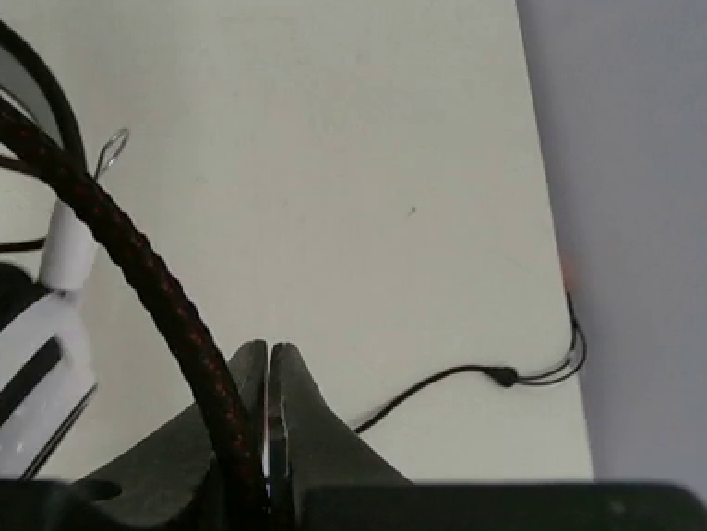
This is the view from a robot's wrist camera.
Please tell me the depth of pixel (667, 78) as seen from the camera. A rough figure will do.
0.59 m
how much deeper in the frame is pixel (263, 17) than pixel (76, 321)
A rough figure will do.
0.29 m
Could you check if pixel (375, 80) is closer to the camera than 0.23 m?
no
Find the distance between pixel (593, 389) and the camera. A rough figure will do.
0.64 m
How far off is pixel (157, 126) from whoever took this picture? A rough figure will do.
0.45 m
